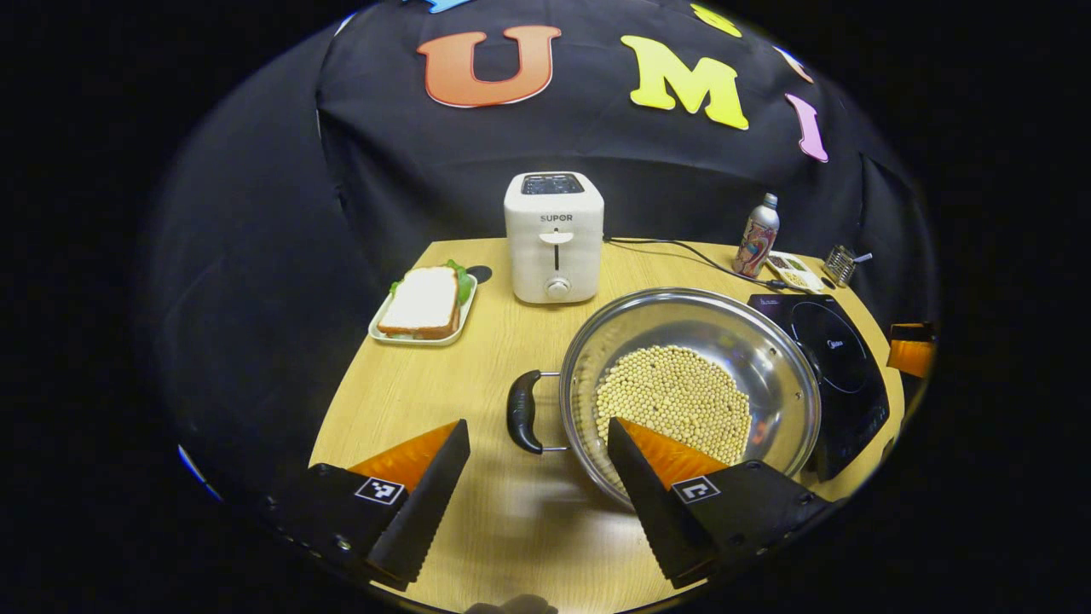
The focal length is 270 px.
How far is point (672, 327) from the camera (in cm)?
29.0
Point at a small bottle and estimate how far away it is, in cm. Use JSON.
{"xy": [763, 224], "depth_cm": 33.6}
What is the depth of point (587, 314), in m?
0.359
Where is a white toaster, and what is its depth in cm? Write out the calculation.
Location: (551, 199)
Opposite edges: (508, 238), (602, 235)
Span in pixels = √((602 - 508)² + (238 - 235)²) = 94 px
Real span ≈ 11.1 cm
Distance from the camera = focal length × real span / span in pixels = 270 × 11.1 / 94 = 31.9 cm
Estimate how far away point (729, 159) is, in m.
0.444
